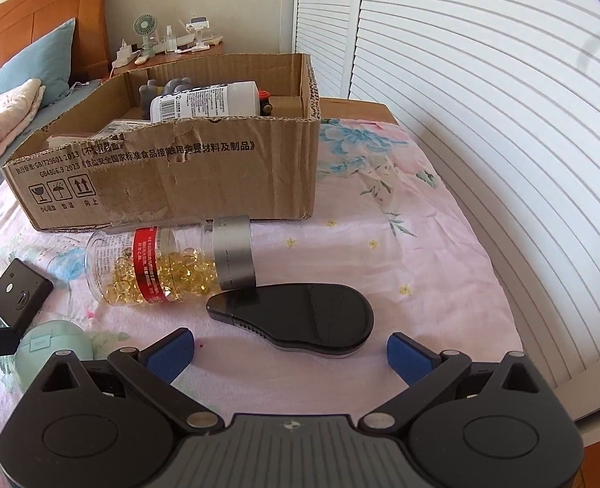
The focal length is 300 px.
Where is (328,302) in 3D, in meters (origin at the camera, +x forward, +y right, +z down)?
(0.153, 0.015, 0.030)

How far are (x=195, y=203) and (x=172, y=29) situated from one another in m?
1.362

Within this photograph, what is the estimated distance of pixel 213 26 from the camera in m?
1.078

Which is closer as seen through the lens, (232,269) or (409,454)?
(409,454)

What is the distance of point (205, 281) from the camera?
0.468 ft

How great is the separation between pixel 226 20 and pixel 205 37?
0.612 feet

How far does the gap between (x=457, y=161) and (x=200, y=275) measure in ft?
1.287

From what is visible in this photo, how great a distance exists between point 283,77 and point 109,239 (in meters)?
0.306

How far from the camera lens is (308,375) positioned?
137 mm

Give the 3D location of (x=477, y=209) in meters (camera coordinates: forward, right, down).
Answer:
(0.360, 0.243, -0.050)

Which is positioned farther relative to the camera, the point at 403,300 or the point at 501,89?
the point at 501,89

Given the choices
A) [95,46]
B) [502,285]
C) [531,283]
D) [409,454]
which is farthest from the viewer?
[95,46]

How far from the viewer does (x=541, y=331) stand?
0.257 meters

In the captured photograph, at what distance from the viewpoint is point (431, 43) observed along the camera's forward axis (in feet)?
1.181

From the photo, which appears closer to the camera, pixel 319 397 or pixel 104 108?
pixel 319 397

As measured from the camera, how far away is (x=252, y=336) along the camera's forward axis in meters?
0.150

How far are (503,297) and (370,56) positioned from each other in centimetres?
58.2

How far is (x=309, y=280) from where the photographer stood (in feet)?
0.574

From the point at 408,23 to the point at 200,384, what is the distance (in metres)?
0.576

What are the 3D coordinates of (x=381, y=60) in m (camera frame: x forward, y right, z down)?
(0.511, 0.166, -0.372)

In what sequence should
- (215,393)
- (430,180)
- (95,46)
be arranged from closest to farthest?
(215,393), (430,180), (95,46)

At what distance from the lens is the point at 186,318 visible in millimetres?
154

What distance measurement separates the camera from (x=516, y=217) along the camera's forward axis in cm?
29.2
